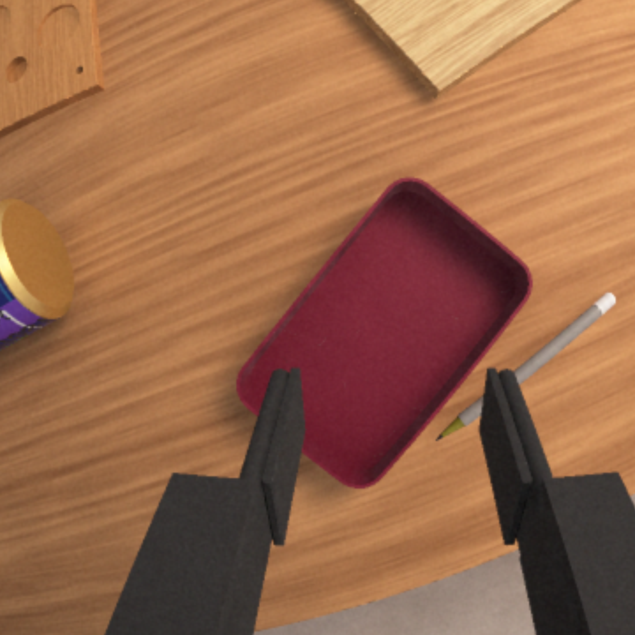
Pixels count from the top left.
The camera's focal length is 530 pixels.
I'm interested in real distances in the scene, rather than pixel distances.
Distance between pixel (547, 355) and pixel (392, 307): 3 in
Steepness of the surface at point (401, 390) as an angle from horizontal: 0°
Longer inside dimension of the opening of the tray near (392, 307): 5 in
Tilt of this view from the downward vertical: 6°
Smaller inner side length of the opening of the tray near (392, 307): 3 in
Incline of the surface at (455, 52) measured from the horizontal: 0°
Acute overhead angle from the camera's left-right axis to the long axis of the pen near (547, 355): 37°
